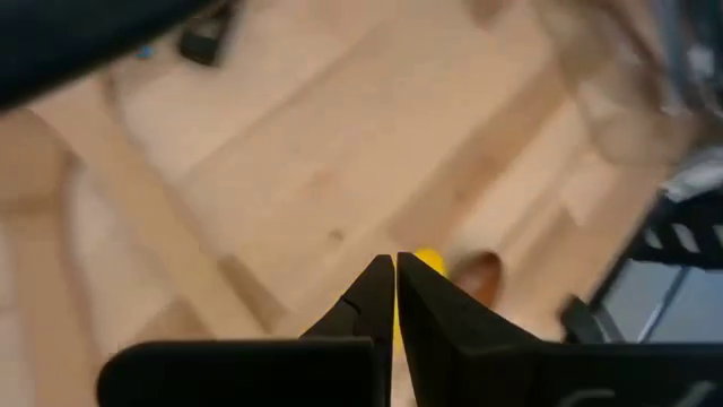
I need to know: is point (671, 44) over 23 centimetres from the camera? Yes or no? yes
